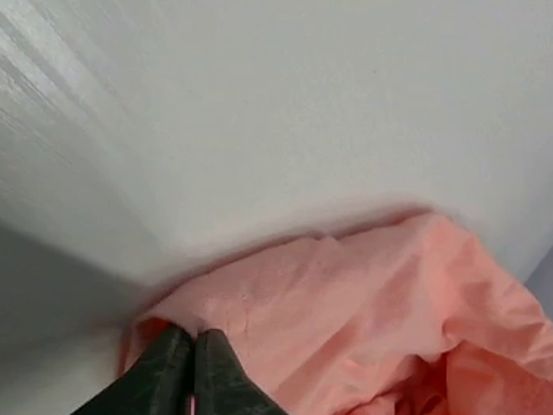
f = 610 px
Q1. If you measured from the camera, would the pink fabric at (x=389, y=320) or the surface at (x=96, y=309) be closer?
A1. Pretty sure it's the surface at (x=96, y=309).

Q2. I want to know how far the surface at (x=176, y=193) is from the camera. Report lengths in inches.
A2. 5.1 inches.

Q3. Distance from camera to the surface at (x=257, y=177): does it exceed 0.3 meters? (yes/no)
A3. No

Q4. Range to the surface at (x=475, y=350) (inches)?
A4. Somewhere near 19.3 inches.

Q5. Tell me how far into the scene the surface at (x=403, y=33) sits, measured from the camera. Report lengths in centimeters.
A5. Depth: 17.6 centimeters.

